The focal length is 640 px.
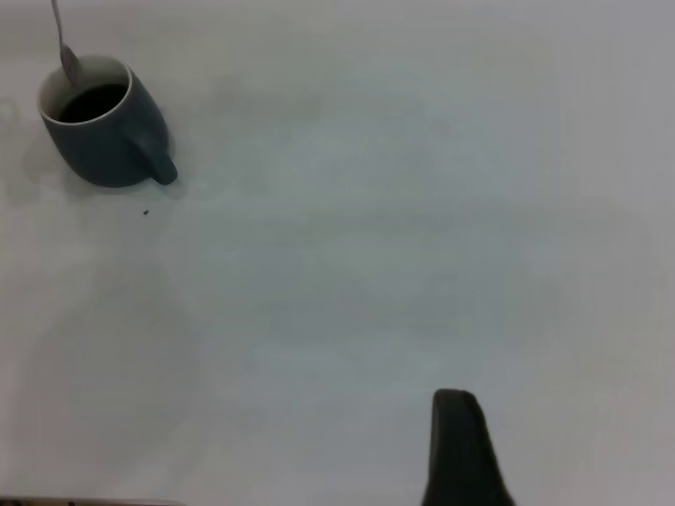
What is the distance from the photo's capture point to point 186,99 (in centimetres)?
65.1

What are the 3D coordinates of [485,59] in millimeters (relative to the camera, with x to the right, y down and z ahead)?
(155, -201, 652)

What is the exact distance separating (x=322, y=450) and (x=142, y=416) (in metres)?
0.140

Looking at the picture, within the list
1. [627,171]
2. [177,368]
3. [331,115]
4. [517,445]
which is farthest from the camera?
[331,115]

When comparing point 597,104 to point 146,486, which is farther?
point 597,104

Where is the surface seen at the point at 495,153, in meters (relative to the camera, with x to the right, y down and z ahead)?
(0.151, -0.097, 0.594)

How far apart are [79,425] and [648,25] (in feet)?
2.143

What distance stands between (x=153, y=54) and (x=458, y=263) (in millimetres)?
397

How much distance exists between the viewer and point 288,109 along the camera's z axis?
0.637 meters

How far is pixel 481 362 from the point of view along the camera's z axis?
1.627ft

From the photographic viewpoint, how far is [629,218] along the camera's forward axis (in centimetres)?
55.0

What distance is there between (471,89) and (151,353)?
391 mm

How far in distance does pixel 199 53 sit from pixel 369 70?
0.182 metres

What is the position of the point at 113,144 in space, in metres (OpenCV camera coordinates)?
(-0.187, -0.098, 0.554)

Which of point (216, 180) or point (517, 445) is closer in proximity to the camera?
point (517, 445)

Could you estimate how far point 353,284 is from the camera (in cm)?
53.6

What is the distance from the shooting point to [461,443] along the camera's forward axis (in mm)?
102

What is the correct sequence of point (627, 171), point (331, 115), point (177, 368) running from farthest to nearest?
point (331, 115), point (627, 171), point (177, 368)

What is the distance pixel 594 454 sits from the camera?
45.8cm

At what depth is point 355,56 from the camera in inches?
26.23

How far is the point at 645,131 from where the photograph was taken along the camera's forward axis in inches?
23.44

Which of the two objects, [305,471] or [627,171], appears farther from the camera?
[627,171]

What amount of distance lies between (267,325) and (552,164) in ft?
0.963
